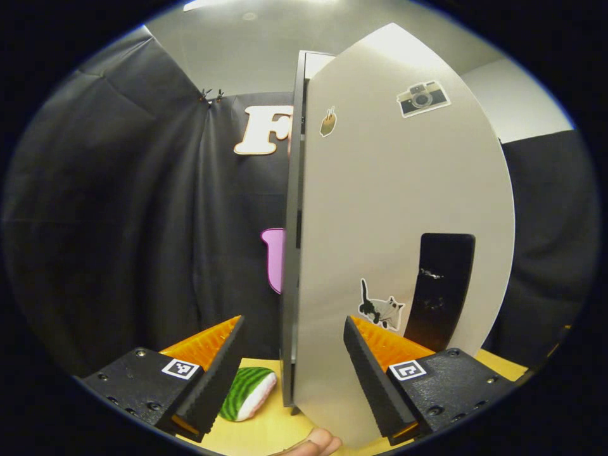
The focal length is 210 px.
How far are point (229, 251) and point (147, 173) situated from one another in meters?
0.45

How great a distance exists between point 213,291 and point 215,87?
46.14 inches

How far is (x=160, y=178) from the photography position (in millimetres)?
551

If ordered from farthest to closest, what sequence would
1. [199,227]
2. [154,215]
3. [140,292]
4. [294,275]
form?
1. [199,227]
2. [154,215]
3. [140,292]
4. [294,275]

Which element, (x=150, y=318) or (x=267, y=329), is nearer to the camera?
(x=150, y=318)

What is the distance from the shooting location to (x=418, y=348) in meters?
0.08

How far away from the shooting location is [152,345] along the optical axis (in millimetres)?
421

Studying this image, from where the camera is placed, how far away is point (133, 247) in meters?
0.43

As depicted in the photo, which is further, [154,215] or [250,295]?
[250,295]

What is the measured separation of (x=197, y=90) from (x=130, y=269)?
0.88 m

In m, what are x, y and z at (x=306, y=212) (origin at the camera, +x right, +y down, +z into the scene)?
(0.004, -0.022, 0.257)

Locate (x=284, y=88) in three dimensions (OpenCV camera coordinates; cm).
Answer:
(-10.0, -83.8, 83.0)

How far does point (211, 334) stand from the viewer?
0.322 ft

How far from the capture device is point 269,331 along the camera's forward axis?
735 millimetres

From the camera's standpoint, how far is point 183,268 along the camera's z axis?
0.65 m

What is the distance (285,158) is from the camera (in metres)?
0.77

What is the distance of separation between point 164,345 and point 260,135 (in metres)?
1.01

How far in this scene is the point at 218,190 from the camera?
74.1 cm

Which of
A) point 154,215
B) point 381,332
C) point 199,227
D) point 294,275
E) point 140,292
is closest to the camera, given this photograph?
point 381,332

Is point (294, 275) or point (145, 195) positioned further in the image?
point (145, 195)

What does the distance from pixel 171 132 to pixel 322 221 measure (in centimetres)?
71.7

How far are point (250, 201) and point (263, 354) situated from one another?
2.485ft

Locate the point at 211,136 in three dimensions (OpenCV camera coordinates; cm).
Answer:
(-40.2, -46.0, 74.1)
